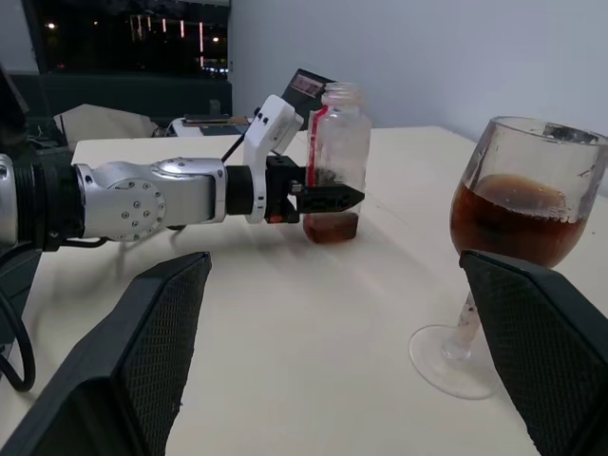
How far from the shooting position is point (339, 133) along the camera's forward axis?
0.366 m

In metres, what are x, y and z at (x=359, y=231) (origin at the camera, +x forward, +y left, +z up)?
(0.451, -0.072, -0.002)

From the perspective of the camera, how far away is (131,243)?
1.297 ft

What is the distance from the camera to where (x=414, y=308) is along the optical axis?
13.36 inches

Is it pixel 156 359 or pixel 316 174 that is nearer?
pixel 156 359

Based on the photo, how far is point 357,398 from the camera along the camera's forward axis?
0.856 feet

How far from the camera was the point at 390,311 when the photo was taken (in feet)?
1.099

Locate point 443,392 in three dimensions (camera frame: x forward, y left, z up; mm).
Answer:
(266, -102, -115)

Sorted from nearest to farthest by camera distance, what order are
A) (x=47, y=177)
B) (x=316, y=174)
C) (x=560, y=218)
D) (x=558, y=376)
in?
(x=558, y=376) → (x=560, y=218) → (x=47, y=177) → (x=316, y=174)

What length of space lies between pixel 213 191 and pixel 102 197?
0.304ft

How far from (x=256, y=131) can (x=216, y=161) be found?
0.047m

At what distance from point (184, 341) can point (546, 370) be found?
0.233ft

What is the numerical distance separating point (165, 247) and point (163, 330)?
1.125 ft

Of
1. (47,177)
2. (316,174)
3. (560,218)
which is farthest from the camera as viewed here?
(316,174)

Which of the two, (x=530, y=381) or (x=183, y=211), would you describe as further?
(x=183, y=211)

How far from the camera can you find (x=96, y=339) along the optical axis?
0.061 meters

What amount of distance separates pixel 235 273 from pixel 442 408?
0.686 feet

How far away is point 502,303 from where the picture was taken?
8.4cm

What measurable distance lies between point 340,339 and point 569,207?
0.184 meters

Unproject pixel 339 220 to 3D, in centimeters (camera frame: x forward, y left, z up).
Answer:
(40.9, -4.4, 1.0)

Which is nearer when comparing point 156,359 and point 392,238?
point 156,359

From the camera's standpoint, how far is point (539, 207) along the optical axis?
0.632 ft

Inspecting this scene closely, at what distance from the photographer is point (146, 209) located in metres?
0.314
